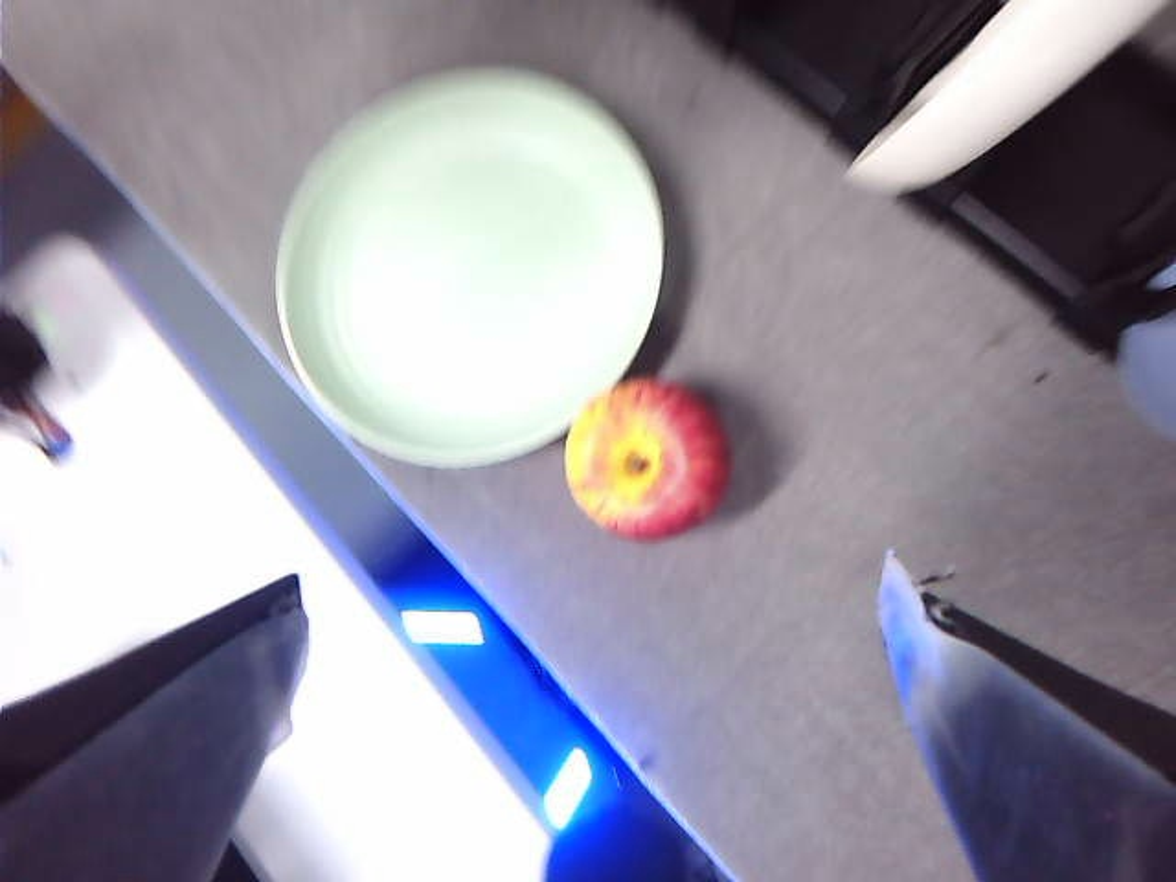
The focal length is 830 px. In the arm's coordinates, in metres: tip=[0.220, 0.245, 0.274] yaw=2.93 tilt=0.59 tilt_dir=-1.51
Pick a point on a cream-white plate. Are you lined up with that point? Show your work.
Cream-white plate: at (991, 83)
Going straight down, the gripper lands at: (696, 604)
Gap right in the picture ≈ 0.098 m
Gap up in the picture ≈ 0.154 m
Picture right, in the arm's axes = (cos(yaw), sin(yaw)) = (cos(2.93), sin(2.93)) = (-0.978, 0.210)
Picture up, in the arm's axes = (-sin(yaw), cos(yaw)) = (-0.210, -0.978)
Move = gap right × picture right + gap up × picture up = 0.098 × (-0.978, 0.210) + 0.154 × (-0.210, -0.978) = (-0.128, -0.130) m
New position = tip + move = (0.220, 0.245) + (-0.128, -0.130) = (0.092, 0.115) m
Distance to move = √((-0.128)² + (-0.130)²) = 0.182 m
Lined up (within 0.02 m)? 0.182 ≥ 0.02, so no
